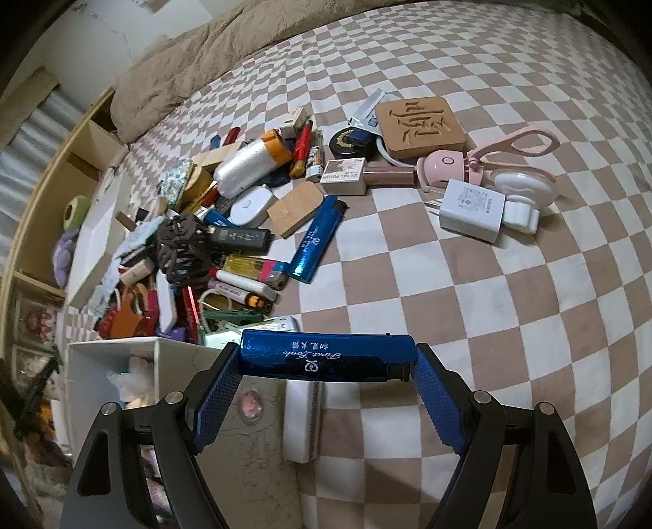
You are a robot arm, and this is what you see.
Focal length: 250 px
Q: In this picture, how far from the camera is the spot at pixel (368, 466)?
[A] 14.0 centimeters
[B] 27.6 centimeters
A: [A]
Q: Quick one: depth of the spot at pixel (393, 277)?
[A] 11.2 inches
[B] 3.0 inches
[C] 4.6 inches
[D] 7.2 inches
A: [D]
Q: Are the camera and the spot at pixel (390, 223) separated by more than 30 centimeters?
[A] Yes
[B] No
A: [B]
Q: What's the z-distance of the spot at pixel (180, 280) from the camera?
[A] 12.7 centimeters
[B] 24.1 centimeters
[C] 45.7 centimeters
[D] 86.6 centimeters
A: [B]
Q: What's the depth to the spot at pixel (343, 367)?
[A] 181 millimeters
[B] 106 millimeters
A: [B]
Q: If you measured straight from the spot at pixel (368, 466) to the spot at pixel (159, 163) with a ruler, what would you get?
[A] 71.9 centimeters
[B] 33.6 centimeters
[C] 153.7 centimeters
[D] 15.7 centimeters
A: [A]
